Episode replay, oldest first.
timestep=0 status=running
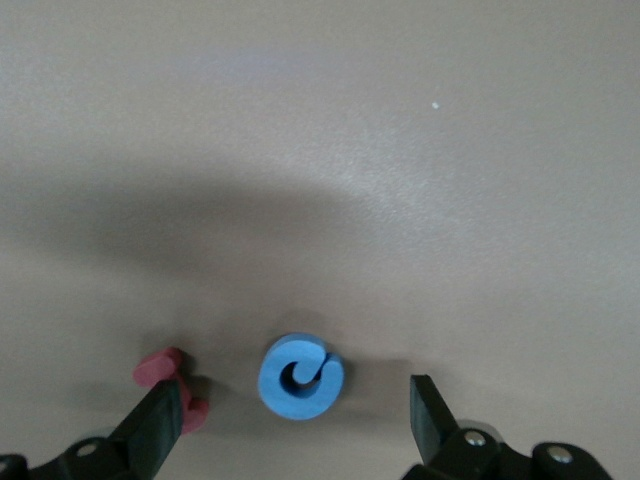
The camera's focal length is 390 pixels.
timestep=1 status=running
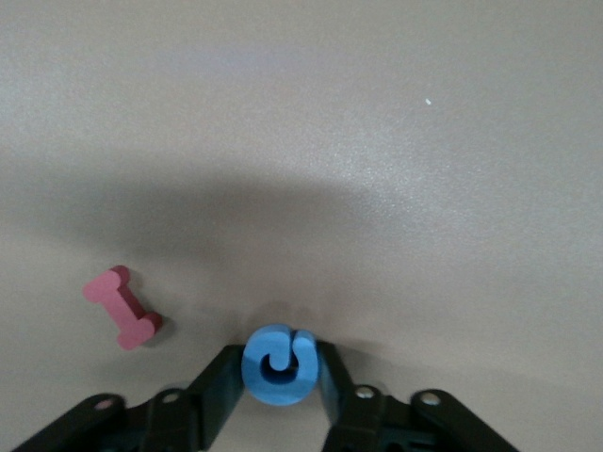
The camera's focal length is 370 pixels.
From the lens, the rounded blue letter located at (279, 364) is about 5.3 inches away.
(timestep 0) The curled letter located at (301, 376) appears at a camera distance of 5.7 inches.
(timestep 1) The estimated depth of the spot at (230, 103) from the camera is 5.5 inches.
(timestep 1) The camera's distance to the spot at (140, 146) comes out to 5.5 inches.
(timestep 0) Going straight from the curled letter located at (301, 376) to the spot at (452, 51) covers 5.2 inches.
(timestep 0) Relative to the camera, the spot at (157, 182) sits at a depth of 5.5 inches.
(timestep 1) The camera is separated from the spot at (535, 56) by 5.4 inches.
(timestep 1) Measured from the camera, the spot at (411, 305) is 5.8 inches away.
